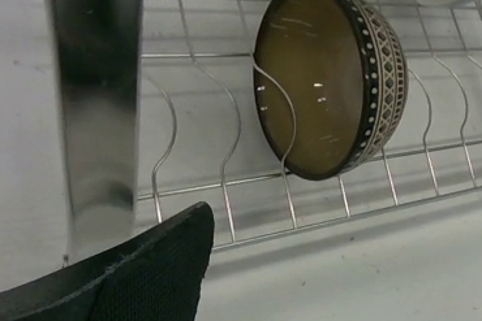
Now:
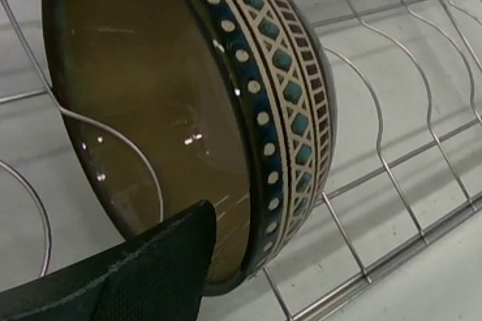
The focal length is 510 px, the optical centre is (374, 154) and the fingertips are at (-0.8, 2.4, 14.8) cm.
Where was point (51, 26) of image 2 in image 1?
[266, 22]
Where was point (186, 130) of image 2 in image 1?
[319, 94]
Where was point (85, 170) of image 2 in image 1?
[256, 103]
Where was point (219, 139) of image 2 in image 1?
[334, 104]
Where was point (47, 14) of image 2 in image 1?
[266, 16]
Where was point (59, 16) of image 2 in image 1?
[272, 18]
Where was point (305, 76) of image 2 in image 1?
[396, 77]
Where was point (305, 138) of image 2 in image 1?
[389, 106]
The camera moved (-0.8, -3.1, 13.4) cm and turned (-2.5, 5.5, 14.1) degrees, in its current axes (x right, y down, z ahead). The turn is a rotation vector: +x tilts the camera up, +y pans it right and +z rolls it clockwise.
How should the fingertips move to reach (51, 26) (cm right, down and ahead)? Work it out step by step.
In image 1: (266, 22)
Lens distortion: small
With the camera's turn undone = (266, 22) rotated by (2.5, -5.5, -14.1) degrees = (179, 32)
Disparity in x = 179 − 51 = 128 px
Pixels from centre = 179 − 374 = -195 px
Depth = (focal length × move right − pixels from centre × move ahead) / disparity = (510 × (-0.8) − (-195) × 13.4) / 128 = (-408 − (-2613)) / 128 = 2205 / 128 = 17.2 cm
Right of the camera ≈ -11.1 cm
Down from the camera ≈ -4.4 cm
Offset = (right, down, depth) − fingertips = (-11.1, -4.4, 17.2) − (-0.8, 2.4, 14.8) = (-10.3, -6.8, 2.4) cm
Between the fingers? no
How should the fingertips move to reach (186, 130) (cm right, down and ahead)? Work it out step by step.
In image 1: (319, 94)
Lens distortion: small
With the camera's turn undone = (319, 94) rotated by (2.5, -5.5, -14.1) degrees = (253, 92)
Disparity in x = 253 − 186 = 67 px
Pixels from centre = 253 − 374 = -121 px
Depth = (focal length × move right − pixels from centre × move ahead) / disparity = (510 × (-0.8) − (-121) × 13.4) / 67 = (-408 − (-1621.4)) / 67 = 1213.4 / 67 = 18.1 cm
Right of the camera = (x − centre x) × depth / focal length = (186 − 374) × 18.1 / 510 = -6.7 cm
Down from the camera = (y − centre y) × depth / focal length = (130 − 154) × 18.1 / 510 = -0.9 cm
Offset = (right, down, depth) − fingertips = (-6.7, -0.9, 18.1) − (-0.8, 2.4, 14.8) = (-5.9, -3.3, 3.3) cm
Between the fingers? no
